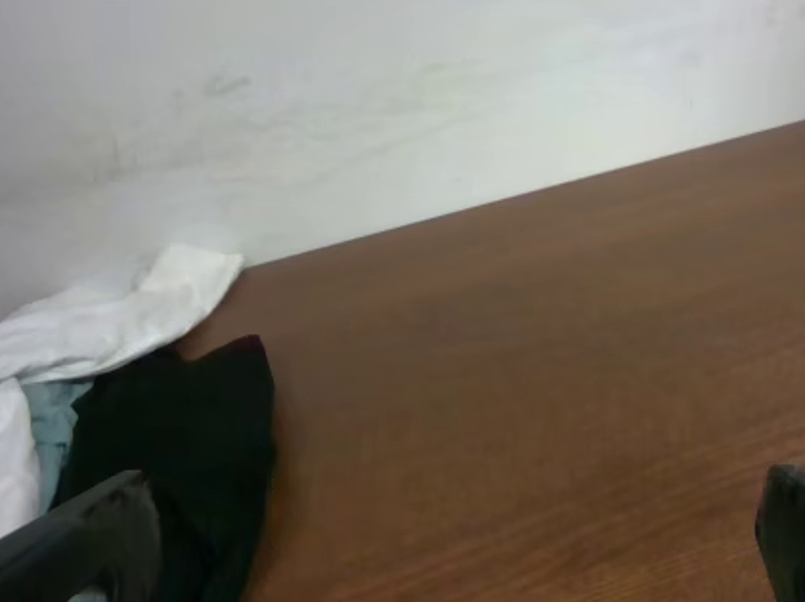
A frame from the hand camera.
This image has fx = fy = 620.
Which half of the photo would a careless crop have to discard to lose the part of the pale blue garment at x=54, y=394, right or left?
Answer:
left
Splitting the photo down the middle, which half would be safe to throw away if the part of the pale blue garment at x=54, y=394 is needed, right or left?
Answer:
right
